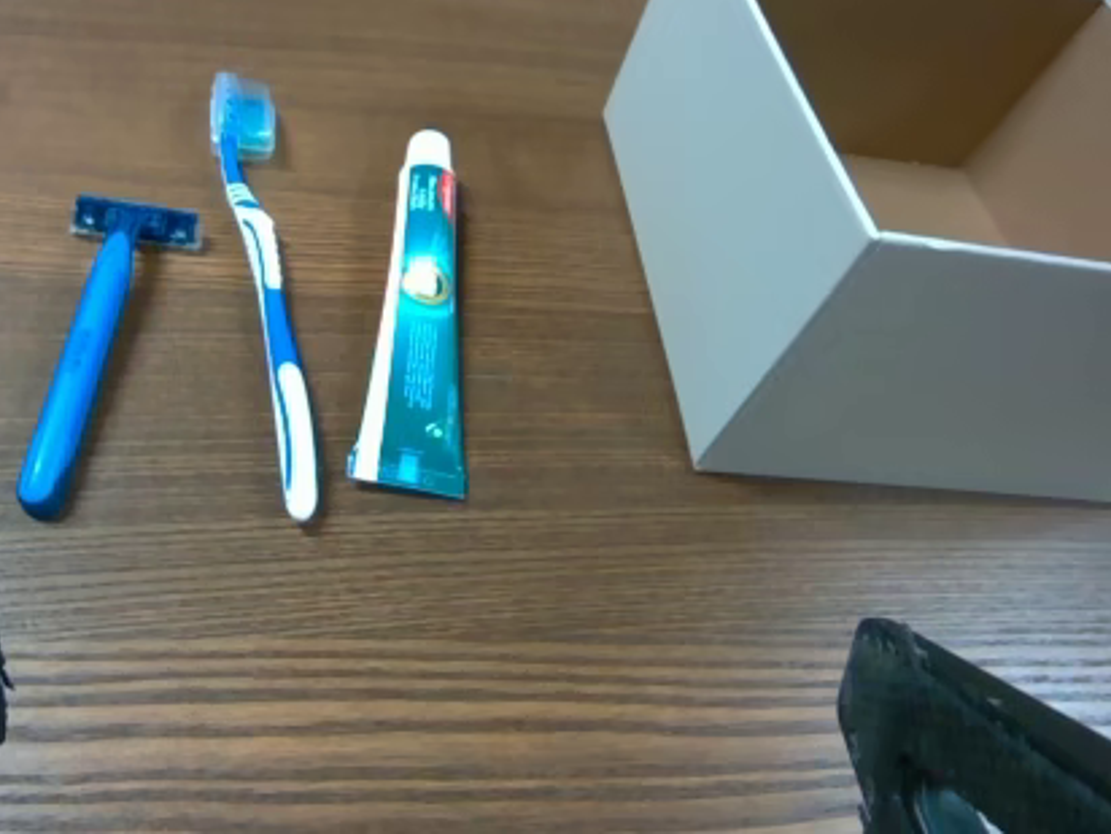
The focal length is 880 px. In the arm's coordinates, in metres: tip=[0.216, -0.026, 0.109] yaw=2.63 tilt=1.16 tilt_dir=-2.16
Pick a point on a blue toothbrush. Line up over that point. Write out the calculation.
Blue toothbrush: at (244, 114)
Going straight down, the gripper lands: below the picture
Offset right in the picture ≈ -0.052 m
Offset up in the picture ≈ 0.245 m
Picture right, in the arm's axes = (cos(yaw), sin(yaw)) = (cos(2.63), sin(2.63)) = (-0.872, 0.490)
Picture up, in the arm's axes = (-sin(yaw), cos(yaw)) = (-0.490, -0.872)
Move = offset right × picture right + offset up × picture up = -0.052 × (-0.872, 0.490) + 0.245 × (-0.490, -0.872) = (-0.075, -0.239) m
New position = tip + move = (0.216, -0.026) + (-0.075, -0.239) = (0.141, -0.265) m
Length of the move = √((-0.075)² + (-0.239)²) = 0.250 m
Lined up before moving (within 0.02 m)? 0.250 ≥ 0.02, so no
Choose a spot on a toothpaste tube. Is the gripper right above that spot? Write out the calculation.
Toothpaste tube: at (405, 457)
Going straight down, the gripper lands: below the picture
Offset right in the picture ≈ 0.016 m
Offset up in the picture ≈ 0.103 m
Picture right, in the arm's axes = (cos(yaw), sin(yaw)) = (cos(2.63), sin(2.63)) = (-0.872, 0.490)
Picture up, in the arm's axes = (-sin(yaw), cos(yaw)) = (-0.490, -0.872)
Move = offset right × picture right + offset up × picture up = 0.016 × (-0.872, 0.490) + 0.103 × (-0.490, -0.872) = (-0.064, -0.082) m
New position = tip + move = (0.216, -0.026) + (-0.064, -0.082) = (0.152, -0.108) m
Length of the move = √((-0.064)² + (-0.082)²) = 0.104 m
Lined up (within 0.02 m)? 0.104 ≥ 0.02, so no
